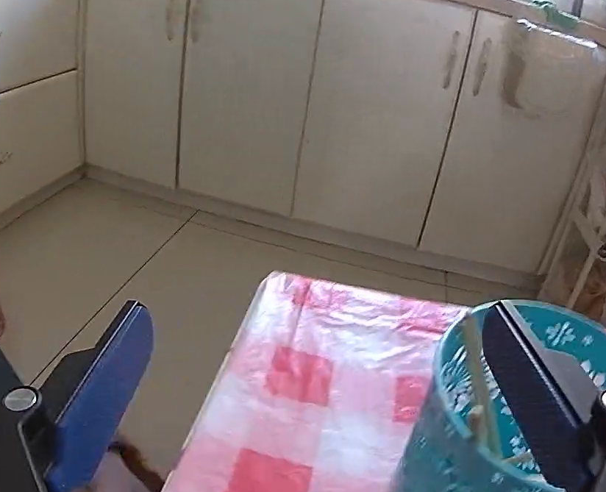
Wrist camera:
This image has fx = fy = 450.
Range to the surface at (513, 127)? 101.2 centimetres
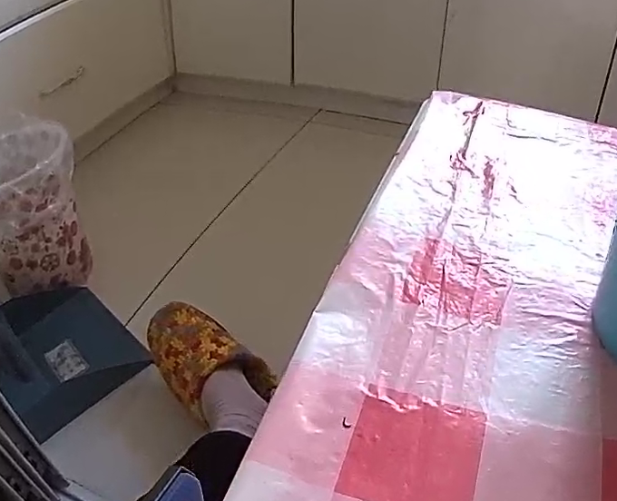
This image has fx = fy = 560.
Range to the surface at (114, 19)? 123.5 centimetres
